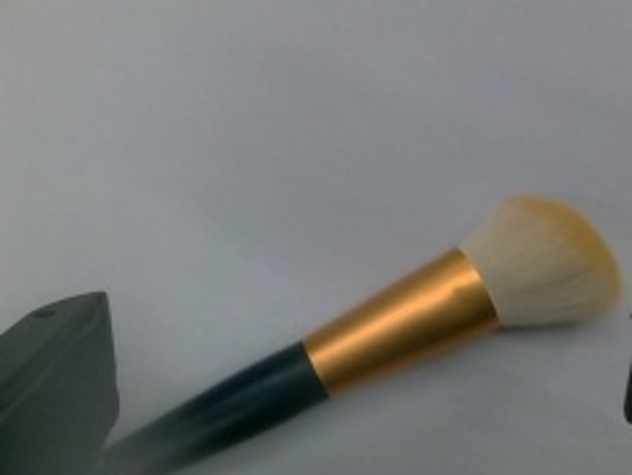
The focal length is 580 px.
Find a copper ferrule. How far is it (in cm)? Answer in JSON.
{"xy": [428, 311], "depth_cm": 14.2}
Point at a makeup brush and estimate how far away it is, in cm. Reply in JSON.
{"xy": [527, 274], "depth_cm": 13.7}
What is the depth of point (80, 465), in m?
0.083
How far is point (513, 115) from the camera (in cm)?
16.3
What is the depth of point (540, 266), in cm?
13.6
